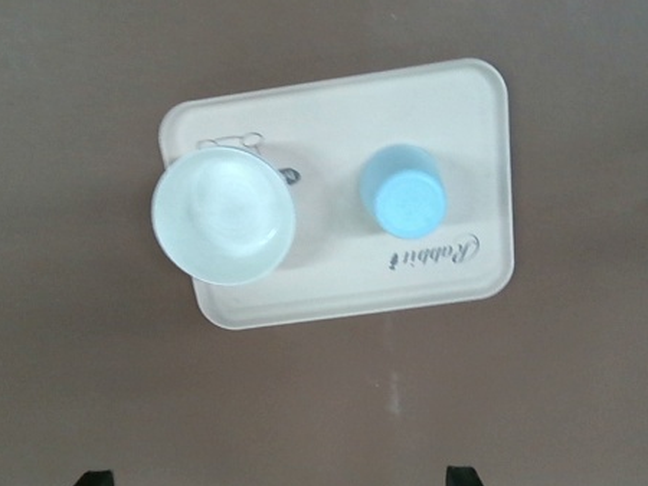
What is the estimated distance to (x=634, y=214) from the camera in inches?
20.62

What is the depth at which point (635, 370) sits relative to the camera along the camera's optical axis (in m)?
0.57

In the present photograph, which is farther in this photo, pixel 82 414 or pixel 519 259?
pixel 82 414

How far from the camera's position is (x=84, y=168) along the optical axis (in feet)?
1.69

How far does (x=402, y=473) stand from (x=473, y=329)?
7.37 inches

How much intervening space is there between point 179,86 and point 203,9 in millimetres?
68

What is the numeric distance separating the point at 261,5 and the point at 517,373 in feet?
1.41

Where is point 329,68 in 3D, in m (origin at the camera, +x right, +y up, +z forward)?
(0.004, 0.151, 0.488)

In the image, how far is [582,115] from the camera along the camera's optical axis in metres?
0.50

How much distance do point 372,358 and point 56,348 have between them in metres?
0.33

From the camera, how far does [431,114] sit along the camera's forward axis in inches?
19.56

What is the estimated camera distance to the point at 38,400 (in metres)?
0.59

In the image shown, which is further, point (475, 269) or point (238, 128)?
point (475, 269)

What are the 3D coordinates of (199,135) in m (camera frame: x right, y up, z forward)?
(-0.112, 0.096, 0.504)

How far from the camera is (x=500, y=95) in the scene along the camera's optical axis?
1.609 feet

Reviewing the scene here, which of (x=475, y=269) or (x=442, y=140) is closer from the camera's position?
(x=442, y=140)

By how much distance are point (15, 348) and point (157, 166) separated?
0.830 feet

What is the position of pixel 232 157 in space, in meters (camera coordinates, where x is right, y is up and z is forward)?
(-0.078, 0.073, 0.479)

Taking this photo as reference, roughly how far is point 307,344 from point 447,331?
0.14 m

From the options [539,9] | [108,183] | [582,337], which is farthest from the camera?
[582,337]

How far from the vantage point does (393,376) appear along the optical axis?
0.57m

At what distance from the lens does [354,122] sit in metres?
0.50

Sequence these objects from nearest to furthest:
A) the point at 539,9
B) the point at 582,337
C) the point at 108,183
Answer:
the point at 539,9
the point at 108,183
the point at 582,337
